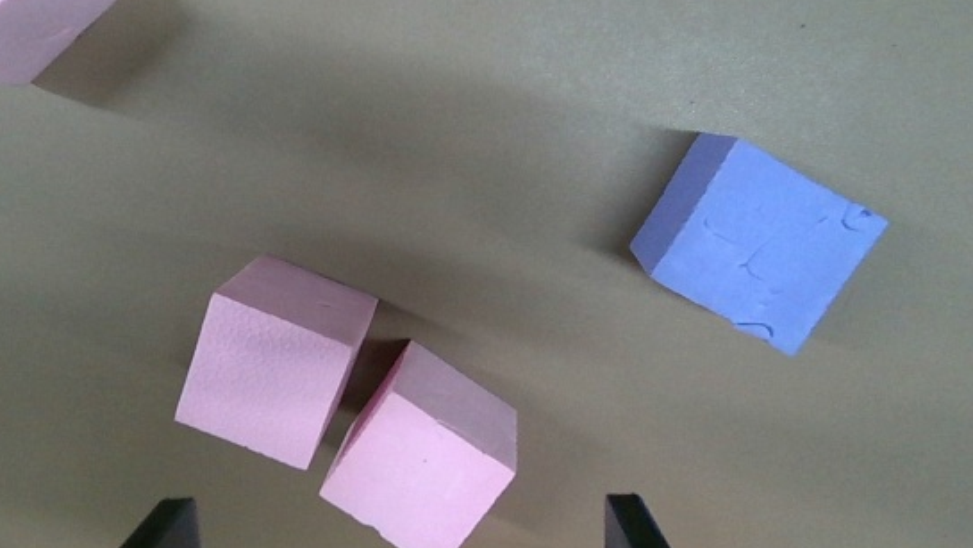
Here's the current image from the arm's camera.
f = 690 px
Suppose the purple block near x=748, y=238 slid a tiny bit left within the picture. Would its on-screen distance from the pink foam cube near x=422, y=464 grow? Answer: no
Shifting my gaze from the pink foam cube near x=422, y=464 to the purple block near x=748, y=238 in this shot, do my eyes move right or left? Answer: right
Measuring in pixels up from the bottom edge of the photo, is the pink block near x=284, y=327 at a greater height than the purple block near x=748, y=238? Answer: no
With the camera held level facing north, which way from centre lies the pink block near x=284, y=327, west or east? Answer: west
